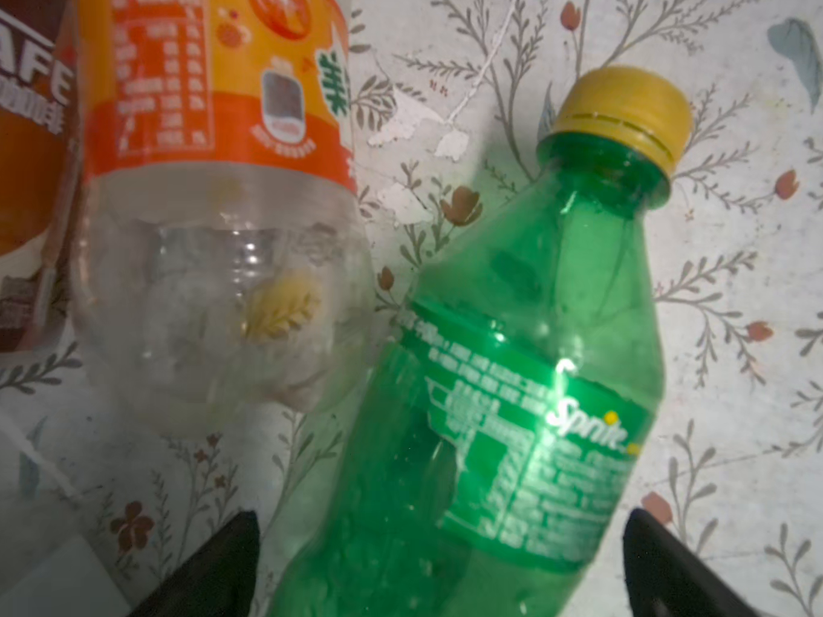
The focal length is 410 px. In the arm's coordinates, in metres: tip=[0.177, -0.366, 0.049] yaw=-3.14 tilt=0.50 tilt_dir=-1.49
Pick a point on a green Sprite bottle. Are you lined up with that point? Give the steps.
Green Sprite bottle: pixel (517, 379)
Spot straight below the gripper: (439, 478)
Gap right in the picture ≈ 0.015 m
Gap up in the picture ≈ 0.037 m
Picture right, in the arm's axes = (cos(yaw), sin(yaw)) = (cos(-3.14), sin(-3.14)) = (-1.000, -0.002)
Picture up, in the arm's axes = (-sin(yaw), cos(yaw)) = (0.002, -1.000)
Move = gap right × picture right + gap up × picture up = 0.015 × (-1.000, -0.002) + 0.037 × (0.002, -1.000) = (-0.015, -0.037) m
Target = tip + move = (0.177, -0.366) + (-0.015, -0.037) = (0.162, -0.403) m
Length of the move = √((-0.015)² + (-0.037)²) = 0.040 m
Lined up (within 0.02 m)? 0.040 ≥ 0.02, so no
